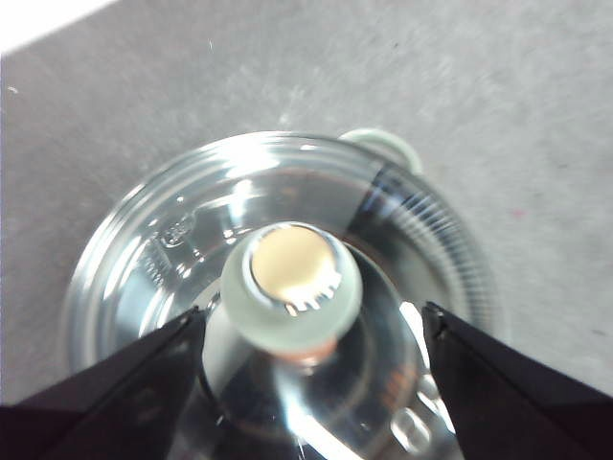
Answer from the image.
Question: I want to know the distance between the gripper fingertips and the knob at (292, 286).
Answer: Around 0.066 m to the knob at (292, 286).

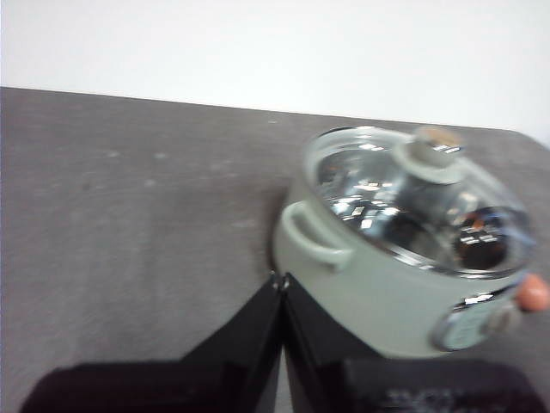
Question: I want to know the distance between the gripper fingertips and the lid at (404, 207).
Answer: Around 0.404 m to the lid at (404, 207).

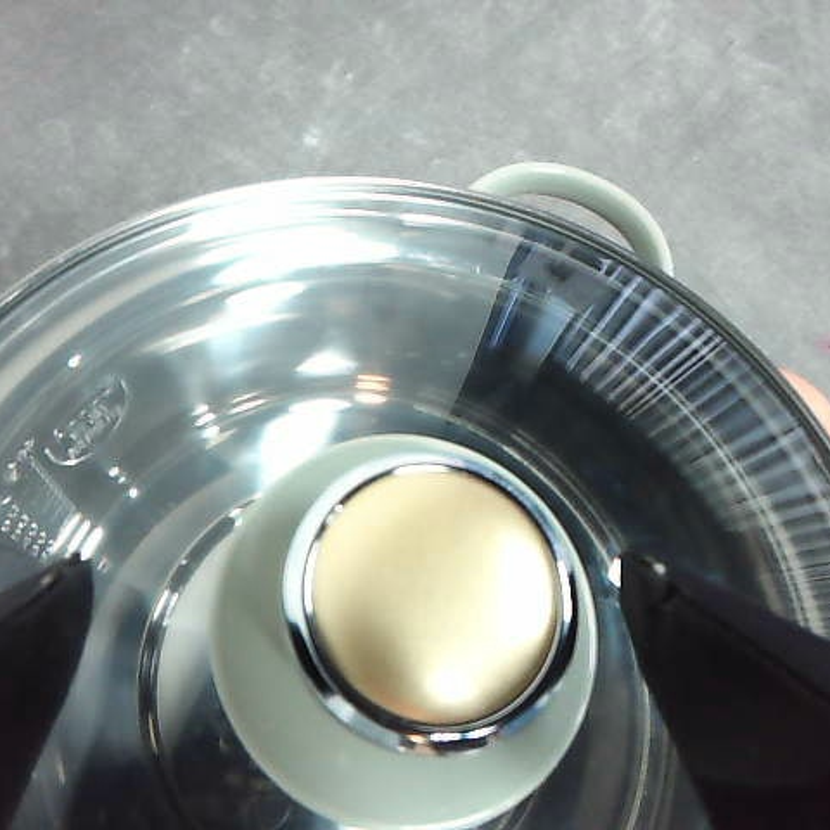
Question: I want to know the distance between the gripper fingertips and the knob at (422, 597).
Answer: Around 0.013 m to the knob at (422, 597).

